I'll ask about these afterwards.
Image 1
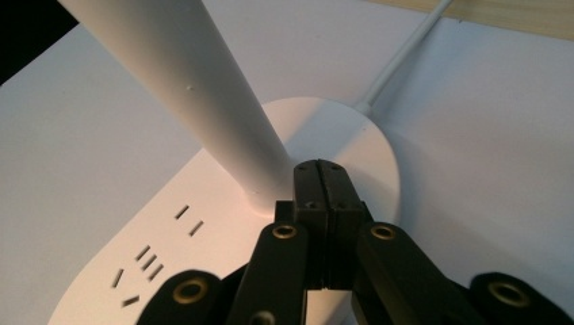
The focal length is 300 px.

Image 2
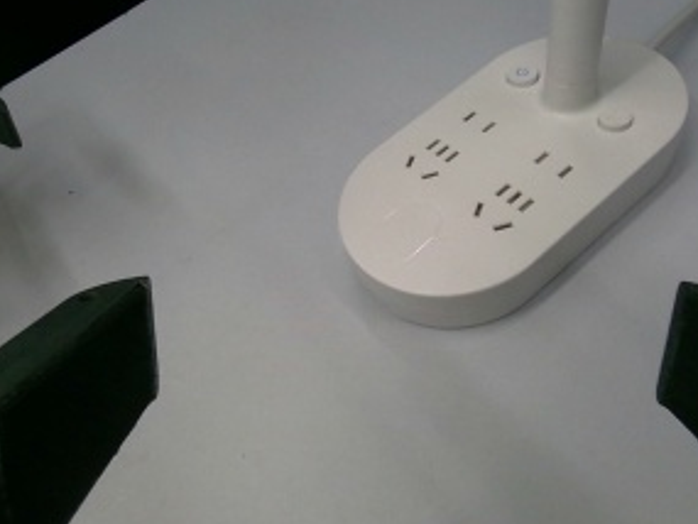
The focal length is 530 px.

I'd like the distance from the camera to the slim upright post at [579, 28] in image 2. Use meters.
It's roughly 0.208 m from the lens.
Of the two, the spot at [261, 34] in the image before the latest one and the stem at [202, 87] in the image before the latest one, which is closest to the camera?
The stem at [202, 87] in the image before the latest one is in front.
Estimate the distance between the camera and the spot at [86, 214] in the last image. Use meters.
0.336 m.
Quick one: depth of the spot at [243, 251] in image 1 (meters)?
It's about 0.116 m away.
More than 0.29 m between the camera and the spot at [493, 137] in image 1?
No
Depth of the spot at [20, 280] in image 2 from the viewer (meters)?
Roughly 0.318 m from the viewpoint.
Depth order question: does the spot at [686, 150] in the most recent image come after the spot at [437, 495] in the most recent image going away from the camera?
Yes
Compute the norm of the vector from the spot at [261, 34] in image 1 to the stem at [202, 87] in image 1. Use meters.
roughly 0.190 m
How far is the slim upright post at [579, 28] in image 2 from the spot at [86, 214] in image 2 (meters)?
About 0.294 m apart.
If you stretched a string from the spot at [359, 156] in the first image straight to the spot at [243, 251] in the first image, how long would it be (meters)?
The distance is about 0.061 m.
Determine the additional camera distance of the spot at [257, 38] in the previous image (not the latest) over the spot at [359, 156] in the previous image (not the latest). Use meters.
Estimated 0.113 m.
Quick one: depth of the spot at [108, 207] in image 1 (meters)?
0.194 m, roughly.
